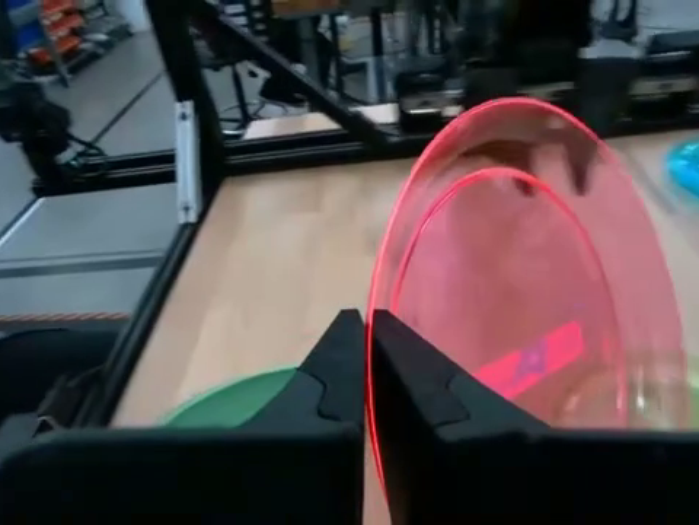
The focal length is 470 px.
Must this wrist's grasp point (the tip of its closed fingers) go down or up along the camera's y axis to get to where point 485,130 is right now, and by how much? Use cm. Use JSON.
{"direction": "up", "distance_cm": 5.9}

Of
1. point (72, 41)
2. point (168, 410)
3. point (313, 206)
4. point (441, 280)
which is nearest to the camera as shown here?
point (441, 280)

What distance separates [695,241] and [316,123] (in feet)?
1.637

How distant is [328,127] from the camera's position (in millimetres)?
707

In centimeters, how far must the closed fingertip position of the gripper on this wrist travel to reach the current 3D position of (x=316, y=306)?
31.1

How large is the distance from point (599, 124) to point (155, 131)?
10.326 feet

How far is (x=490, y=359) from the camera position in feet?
0.468

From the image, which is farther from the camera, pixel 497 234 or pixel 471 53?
pixel 471 53

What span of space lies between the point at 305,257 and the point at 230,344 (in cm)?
12.6

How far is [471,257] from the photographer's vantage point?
14.5cm

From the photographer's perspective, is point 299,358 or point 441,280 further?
point 299,358

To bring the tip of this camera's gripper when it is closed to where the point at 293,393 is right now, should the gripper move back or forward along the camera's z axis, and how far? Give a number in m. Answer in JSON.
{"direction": "back", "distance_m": 0.041}

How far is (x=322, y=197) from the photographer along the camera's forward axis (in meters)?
0.566

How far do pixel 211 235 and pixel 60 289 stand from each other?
2020mm

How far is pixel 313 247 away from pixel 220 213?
0.151 m

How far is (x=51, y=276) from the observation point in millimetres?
2240

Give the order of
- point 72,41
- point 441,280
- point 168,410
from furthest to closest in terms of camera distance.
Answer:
point 72,41 > point 168,410 > point 441,280

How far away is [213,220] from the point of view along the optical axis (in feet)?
1.828

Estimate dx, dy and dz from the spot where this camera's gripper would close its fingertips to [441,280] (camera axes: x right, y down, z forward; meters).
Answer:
(0.024, -0.014, 0.031)

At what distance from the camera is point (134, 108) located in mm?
3403

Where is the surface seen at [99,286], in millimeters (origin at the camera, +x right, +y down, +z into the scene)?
(-1160, 112, 2115)

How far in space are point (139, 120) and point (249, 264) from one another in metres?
3.202

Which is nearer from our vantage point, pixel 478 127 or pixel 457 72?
pixel 478 127

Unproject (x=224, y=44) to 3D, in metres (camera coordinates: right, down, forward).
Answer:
(-0.149, -0.259, 0.554)

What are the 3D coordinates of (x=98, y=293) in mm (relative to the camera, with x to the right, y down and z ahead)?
(-1145, 143, 2075)

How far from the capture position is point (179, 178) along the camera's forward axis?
1.901 feet

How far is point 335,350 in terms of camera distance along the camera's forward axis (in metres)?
0.084
